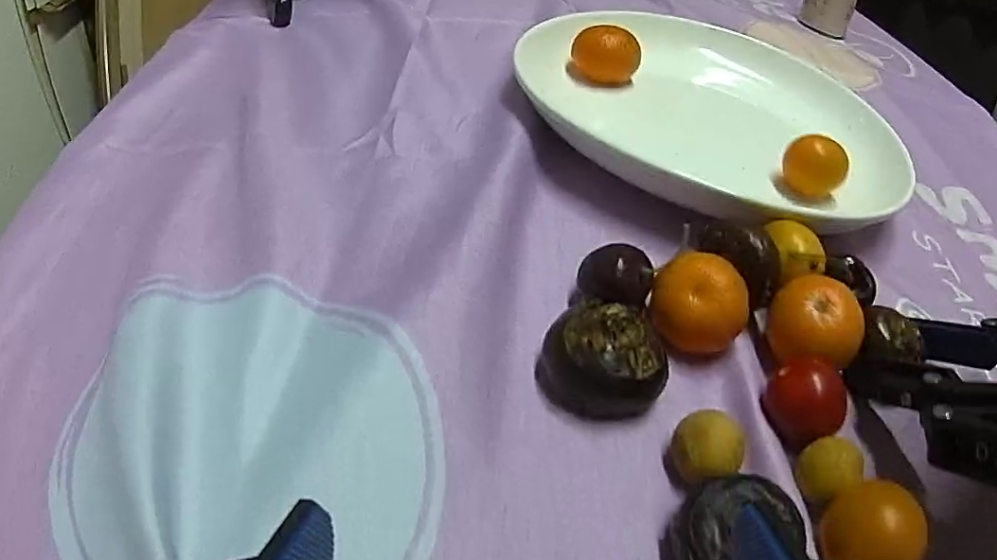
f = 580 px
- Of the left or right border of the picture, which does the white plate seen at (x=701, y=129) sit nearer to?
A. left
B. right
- B
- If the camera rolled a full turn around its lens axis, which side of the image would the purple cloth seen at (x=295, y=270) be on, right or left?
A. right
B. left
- B
